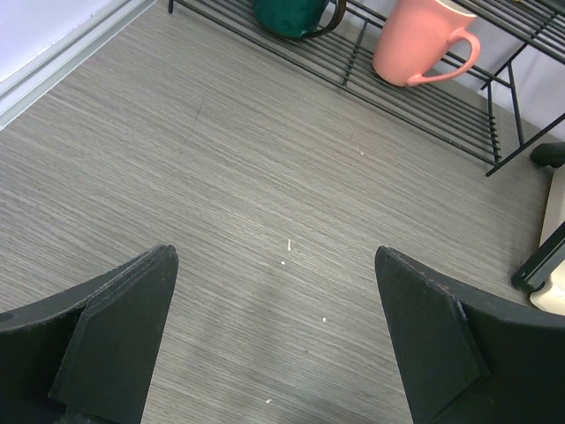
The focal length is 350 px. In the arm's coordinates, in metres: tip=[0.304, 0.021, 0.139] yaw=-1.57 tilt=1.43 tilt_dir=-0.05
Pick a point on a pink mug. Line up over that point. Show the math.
Pink mug: at (420, 30)
Spot straight below the gripper: (225, 323)
Offset right in the image ≈ 0.163 m
Offset up in the image ≈ 0.284 m
Image right, in the arm's axes = (cos(yaw), sin(yaw)) = (cos(-1.57), sin(-1.57)) = (0.001, -1.000)
Image up, in the arm's axes = (-sin(yaw), cos(yaw)) = (1.000, 0.001)
Move = offset right × image right + offset up × image up = 0.163 × (0.001, -1.000) + 0.284 × (1.000, 0.001) = (0.284, -0.163) m
New position = tip + move = (0.304, 0.021) + (0.284, -0.163) = (0.588, -0.142) m
Length of the move = √(0.284² + (-0.163)²) = 0.327 m
Lined up to begin with (within 0.02 m)? 0.327 ≥ 0.02, so no
